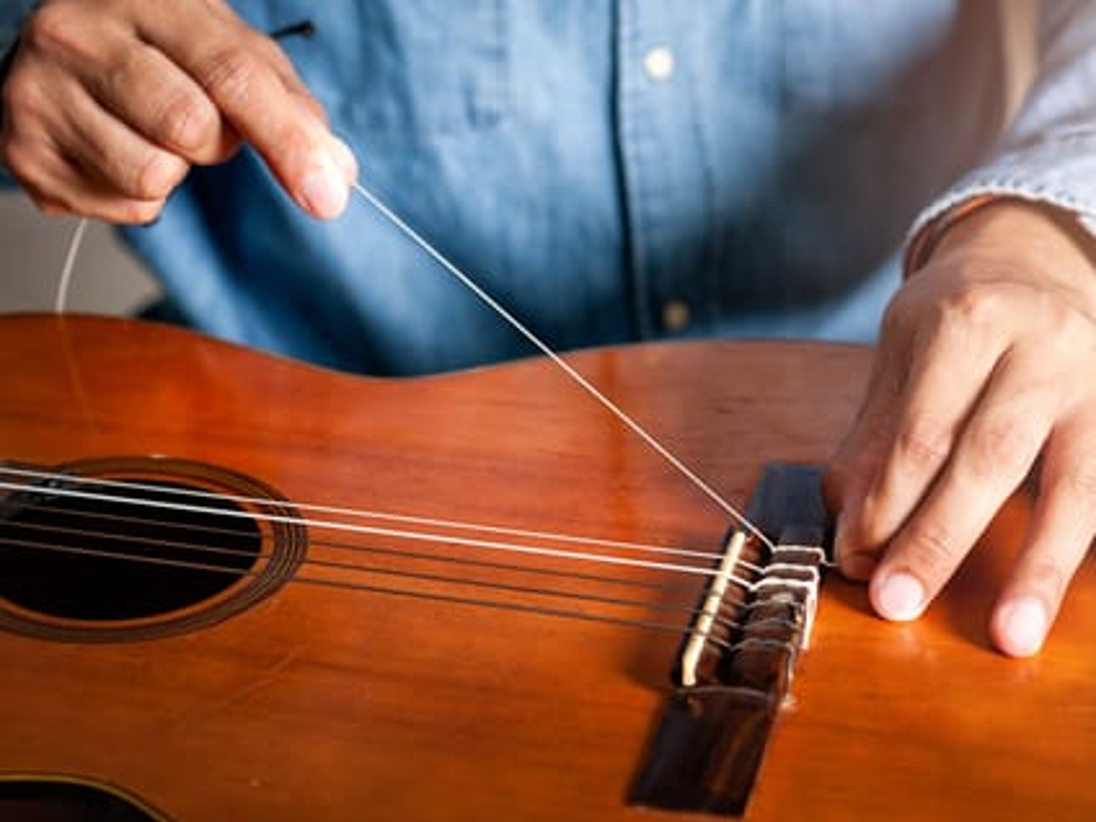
Q1. What's the camera depth reading for the guitar bridge? (in centimeters)
A1. 85.0 centimetres.

